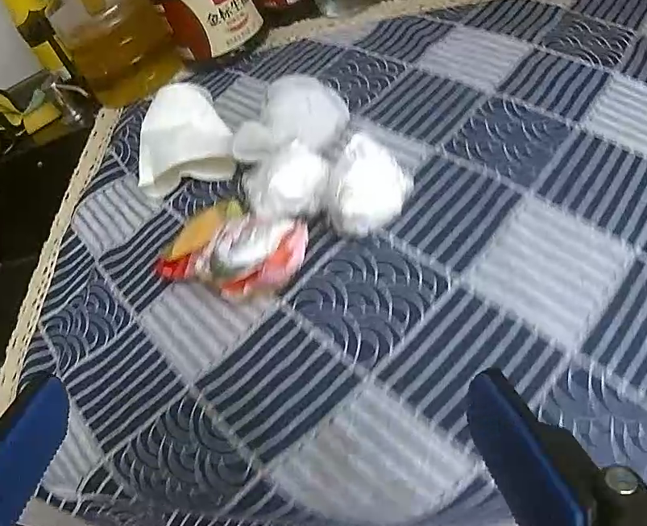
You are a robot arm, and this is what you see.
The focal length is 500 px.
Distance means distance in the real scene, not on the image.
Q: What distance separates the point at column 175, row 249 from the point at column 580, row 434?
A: 273 millimeters.
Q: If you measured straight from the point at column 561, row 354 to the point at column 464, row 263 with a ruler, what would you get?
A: 77 millimeters.
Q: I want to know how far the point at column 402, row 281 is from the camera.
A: 283 millimeters.
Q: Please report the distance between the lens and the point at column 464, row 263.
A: 275 millimeters.
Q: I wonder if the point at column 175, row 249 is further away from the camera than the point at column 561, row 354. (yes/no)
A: Yes.
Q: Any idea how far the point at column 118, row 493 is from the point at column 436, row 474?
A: 186 millimeters.
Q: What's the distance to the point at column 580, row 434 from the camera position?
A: 203 millimeters.
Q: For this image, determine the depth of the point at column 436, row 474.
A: 216 millimeters.
